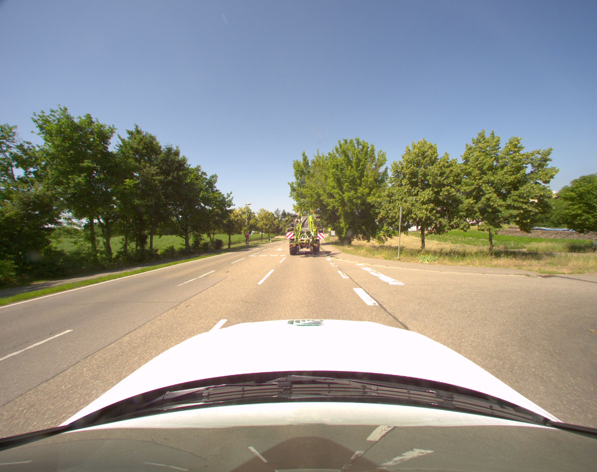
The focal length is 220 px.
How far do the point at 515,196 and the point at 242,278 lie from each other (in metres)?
16.8

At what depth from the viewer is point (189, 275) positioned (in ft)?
28.7

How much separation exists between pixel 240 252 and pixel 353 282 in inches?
585

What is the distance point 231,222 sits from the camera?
118 feet

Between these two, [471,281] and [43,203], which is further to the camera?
[43,203]

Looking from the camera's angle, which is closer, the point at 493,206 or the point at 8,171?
the point at 8,171

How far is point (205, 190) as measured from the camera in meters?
27.1

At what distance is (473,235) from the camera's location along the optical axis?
52759mm

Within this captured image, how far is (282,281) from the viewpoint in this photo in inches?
284

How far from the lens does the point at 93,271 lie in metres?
13.7

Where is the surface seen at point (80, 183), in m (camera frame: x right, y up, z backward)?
(-12.58, 2.84, -12.65)

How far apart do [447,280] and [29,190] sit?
2087 cm

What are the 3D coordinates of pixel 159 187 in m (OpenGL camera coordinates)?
(-10.89, 3.51, -17.01)

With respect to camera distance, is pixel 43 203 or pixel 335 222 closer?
pixel 43 203

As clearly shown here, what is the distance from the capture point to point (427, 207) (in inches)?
612

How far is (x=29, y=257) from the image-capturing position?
11.2 m

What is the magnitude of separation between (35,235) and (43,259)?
1345 millimetres

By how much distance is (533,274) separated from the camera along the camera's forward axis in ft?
29.7

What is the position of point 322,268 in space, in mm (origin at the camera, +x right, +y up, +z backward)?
(868, -1487, -9941)

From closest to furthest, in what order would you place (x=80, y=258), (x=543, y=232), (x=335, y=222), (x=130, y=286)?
(x=130, y=286)
(x=80, y=258)
(x=335, y=222)
(x=543, y=232)

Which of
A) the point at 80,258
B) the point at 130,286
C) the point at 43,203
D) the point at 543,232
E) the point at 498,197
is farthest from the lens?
the point at 543,232

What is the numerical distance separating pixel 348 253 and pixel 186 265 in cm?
1043

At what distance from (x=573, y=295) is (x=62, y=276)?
2063cm
